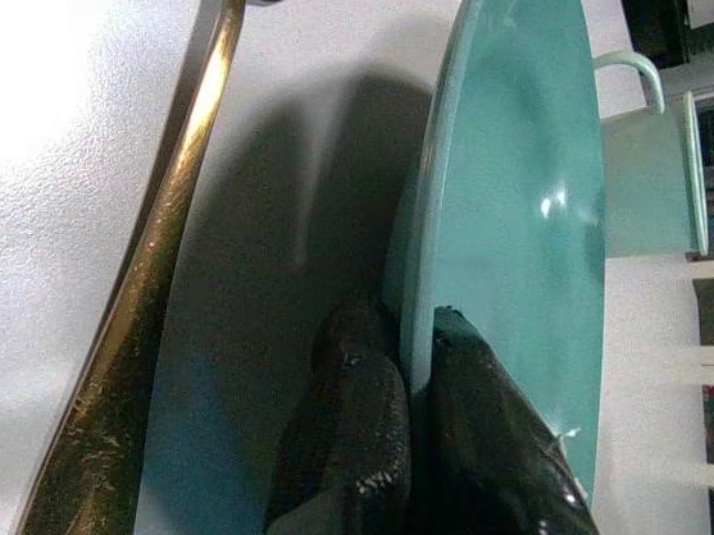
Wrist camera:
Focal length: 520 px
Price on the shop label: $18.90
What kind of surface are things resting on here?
They are on a white, lightly textured surface, like a tabletop.
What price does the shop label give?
The label gives a price of $18.90.
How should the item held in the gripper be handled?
Keep a steady, gentle grip on its rim so it doesn't slip or get chipped.
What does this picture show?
A gripper with dark fingertips holds a green plate by its rim, with a shiny brass-coloured utensil handle on one side and a pale green mug on the other.
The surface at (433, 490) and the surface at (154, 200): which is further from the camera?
The surface at (154, 200).
